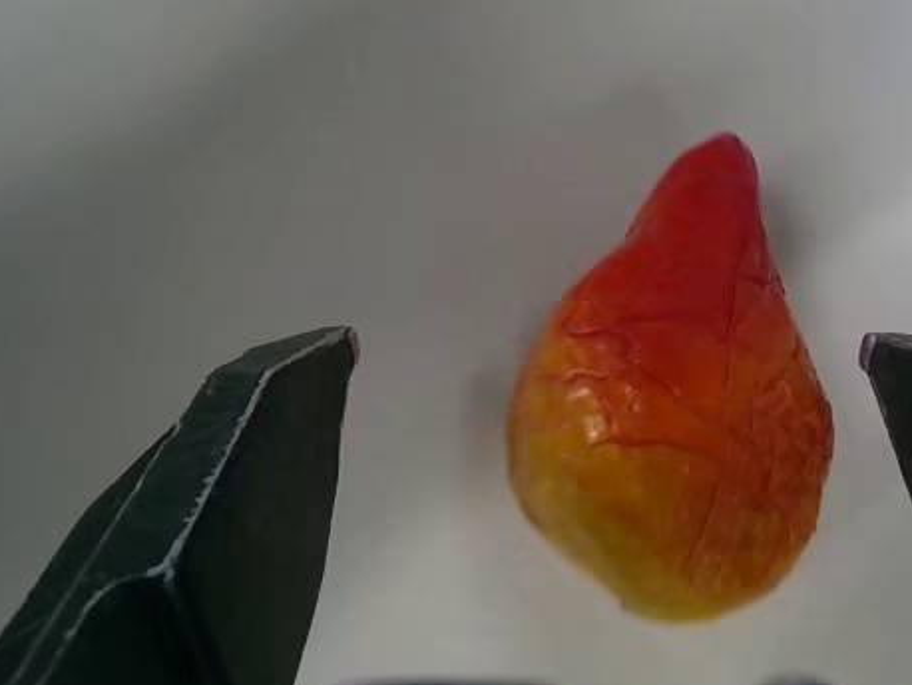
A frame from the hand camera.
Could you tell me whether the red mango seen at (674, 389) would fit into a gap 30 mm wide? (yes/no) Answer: No.
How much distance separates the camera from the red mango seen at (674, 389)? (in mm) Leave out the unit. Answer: 99
